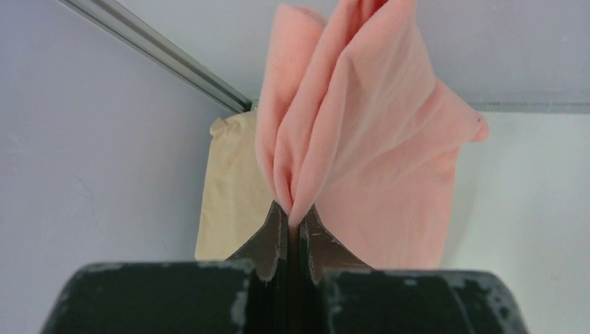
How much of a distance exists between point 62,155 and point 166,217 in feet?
0.59

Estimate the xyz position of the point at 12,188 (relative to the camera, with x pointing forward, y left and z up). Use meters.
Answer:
(0.330, 0.318, -0.023)

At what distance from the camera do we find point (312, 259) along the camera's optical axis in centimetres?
7.6

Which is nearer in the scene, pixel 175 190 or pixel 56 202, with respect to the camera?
pixel 56 202

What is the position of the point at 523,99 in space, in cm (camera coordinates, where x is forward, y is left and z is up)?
(33.5, -25.1, 7.7)

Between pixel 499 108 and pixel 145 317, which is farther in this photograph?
pixel 499 108

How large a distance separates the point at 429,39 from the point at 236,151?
0.962 feet

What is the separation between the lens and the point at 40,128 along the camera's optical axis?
343 mm

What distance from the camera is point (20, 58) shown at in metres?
0.32

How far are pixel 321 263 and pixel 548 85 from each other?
0.35 m

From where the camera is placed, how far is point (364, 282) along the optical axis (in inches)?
1.27

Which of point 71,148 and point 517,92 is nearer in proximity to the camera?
point 517,92

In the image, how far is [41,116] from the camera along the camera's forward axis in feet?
1.12

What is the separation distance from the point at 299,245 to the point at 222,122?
0.43 metres

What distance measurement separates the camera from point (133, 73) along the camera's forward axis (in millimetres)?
426

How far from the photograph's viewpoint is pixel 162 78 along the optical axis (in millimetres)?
464

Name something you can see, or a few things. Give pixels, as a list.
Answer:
- salmon-pink soft cloth t-shirt [362, 139]

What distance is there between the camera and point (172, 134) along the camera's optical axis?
0.49m
